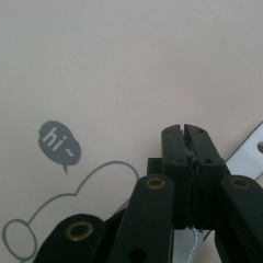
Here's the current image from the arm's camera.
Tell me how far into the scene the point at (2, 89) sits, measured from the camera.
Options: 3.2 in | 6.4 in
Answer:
6.4 in
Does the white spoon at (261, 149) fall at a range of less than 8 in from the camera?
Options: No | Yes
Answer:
Yes
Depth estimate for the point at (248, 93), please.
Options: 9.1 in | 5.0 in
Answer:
5.0 in
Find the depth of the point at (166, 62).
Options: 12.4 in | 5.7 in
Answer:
5.7 in
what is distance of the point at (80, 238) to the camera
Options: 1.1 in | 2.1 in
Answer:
2.1 in
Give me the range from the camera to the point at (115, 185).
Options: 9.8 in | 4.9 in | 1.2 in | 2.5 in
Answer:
4.9 in
